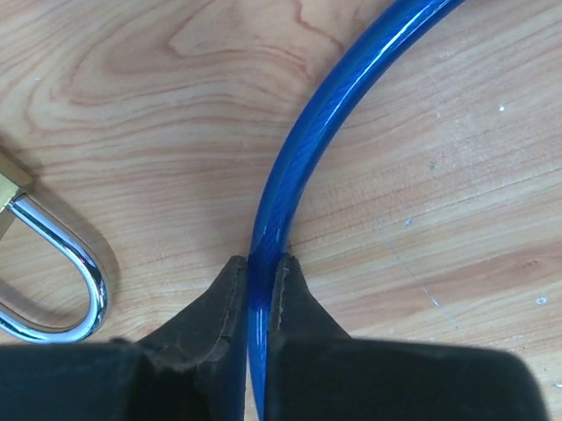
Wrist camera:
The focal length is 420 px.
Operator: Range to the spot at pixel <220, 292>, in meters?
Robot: 0.106 meters
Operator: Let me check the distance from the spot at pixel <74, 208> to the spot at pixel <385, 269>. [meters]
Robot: 0.114 meters
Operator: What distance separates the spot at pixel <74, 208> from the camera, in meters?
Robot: 0.150 meters
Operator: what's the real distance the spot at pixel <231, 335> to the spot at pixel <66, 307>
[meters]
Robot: 0.117 meters
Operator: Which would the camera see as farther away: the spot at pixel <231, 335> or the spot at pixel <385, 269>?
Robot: the spot at pixel <385, 269>
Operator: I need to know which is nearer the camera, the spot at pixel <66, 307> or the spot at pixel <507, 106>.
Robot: the spot at pixel <507, 106>
